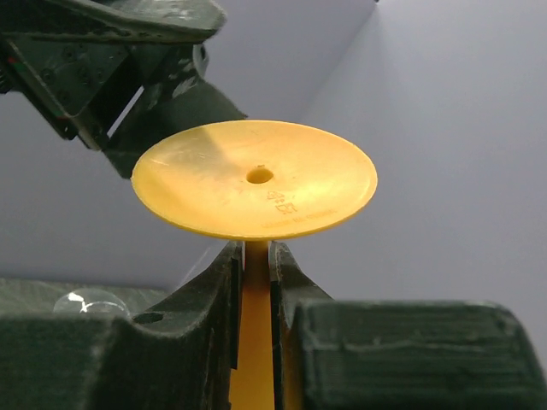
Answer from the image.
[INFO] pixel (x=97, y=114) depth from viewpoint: 0.175 m
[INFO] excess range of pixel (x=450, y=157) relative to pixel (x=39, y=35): 0.526 m
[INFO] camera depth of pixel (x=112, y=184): 0.753 m
